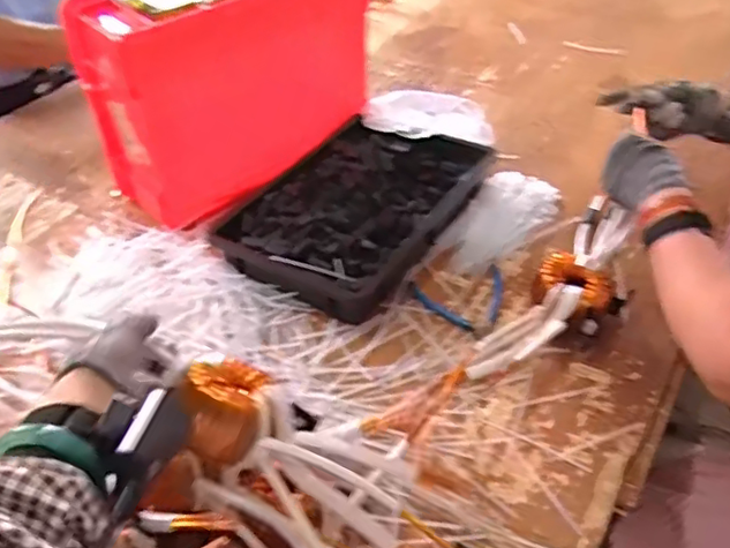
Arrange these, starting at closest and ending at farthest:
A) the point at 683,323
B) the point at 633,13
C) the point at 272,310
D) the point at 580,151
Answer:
the point at 683,323, the point at 272,310, the point at 580,151, the point at 633,13

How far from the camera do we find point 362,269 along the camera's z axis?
82.9 cm

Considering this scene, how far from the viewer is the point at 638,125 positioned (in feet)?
2.999

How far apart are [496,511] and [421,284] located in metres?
0.321

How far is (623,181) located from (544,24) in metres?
0.813

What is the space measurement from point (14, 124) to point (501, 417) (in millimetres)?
1079

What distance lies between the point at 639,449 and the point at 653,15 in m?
1.148

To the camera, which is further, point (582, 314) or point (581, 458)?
point (582, 314)

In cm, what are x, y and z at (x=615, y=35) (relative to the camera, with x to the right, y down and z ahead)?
(52.4, -49.9, 144.9)

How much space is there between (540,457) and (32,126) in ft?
3.689

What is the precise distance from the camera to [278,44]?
2.999 ft

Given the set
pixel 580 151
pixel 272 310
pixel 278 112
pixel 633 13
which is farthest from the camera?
pixel 633 13

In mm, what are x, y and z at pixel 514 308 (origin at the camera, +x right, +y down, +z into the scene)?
(181, 43, 817)

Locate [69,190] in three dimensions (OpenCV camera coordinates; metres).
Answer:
(-0.481, -0.135, 1.080)

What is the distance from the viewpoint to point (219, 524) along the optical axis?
48.8 centimetres

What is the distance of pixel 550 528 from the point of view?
609 mm

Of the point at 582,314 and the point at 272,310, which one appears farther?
the point at 272,310

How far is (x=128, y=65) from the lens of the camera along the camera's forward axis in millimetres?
779

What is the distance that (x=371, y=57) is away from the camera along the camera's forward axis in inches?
57.29

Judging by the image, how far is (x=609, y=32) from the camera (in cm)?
145.3

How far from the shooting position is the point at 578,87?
1.291 m

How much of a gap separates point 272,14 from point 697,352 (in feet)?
2.132

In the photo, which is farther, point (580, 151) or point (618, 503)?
point (580, 151)
